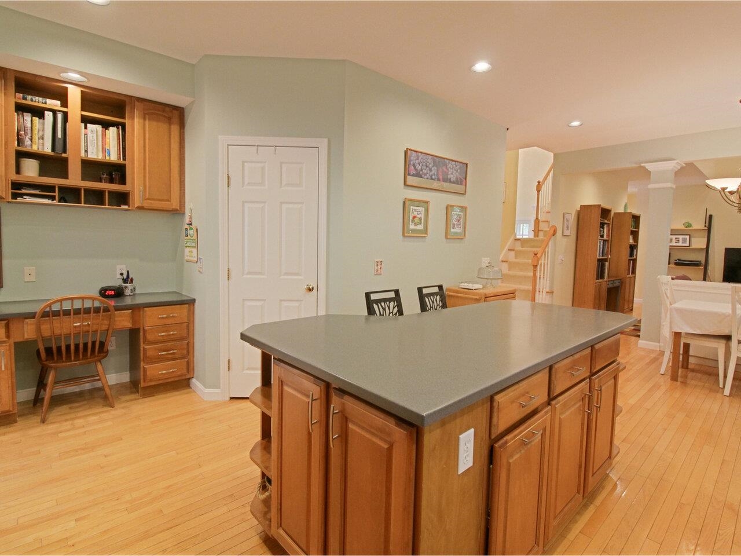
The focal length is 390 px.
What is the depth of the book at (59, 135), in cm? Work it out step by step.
Endpoints: (59, 112), (59, 153)
True size ≈ 32.0 cm
Apparent size = 153 - 112 = 41 px
Depth = focal length × true size / apparent size = 390 × 32.0 / 41 = 304.4 cm
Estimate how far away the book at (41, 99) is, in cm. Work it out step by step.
Endpoints: (15, 95), (61, 104)
True size ≈ 34.6 cm
Apparent size = √((61 - 15)² + (104 - 95)²) = 47 px
Depth = focal length × true size / apparent size = 390 × 34.6 / 47 = 287.1 cm
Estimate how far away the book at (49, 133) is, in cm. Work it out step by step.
Endpoints: (49, 111), (48, 152)
True size ≈ 30.7 cm
Apparent size = √((49 - 48)² + (152 - 111)²) = 41 px
Depth = focal length × true size / apparent size = 390 × 30.7 / 41 = 292.0 cm
